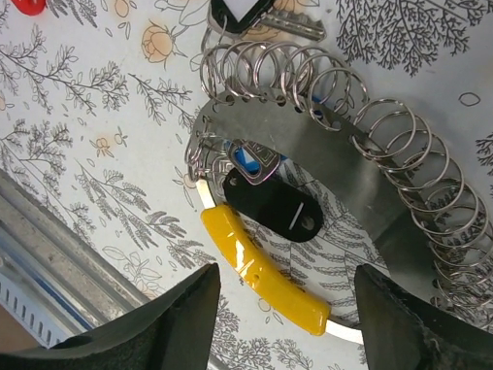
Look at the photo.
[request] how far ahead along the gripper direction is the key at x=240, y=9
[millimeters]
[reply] 79 millimeters.
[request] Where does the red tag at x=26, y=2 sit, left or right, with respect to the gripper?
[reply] Left.
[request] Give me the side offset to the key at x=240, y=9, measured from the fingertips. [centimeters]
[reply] Left: 1.9 centimeters.
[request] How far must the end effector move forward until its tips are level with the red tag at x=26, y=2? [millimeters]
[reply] 139 millimeters.
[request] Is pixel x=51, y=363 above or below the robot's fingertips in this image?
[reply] Below.
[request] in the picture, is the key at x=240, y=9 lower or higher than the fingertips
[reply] Higher.
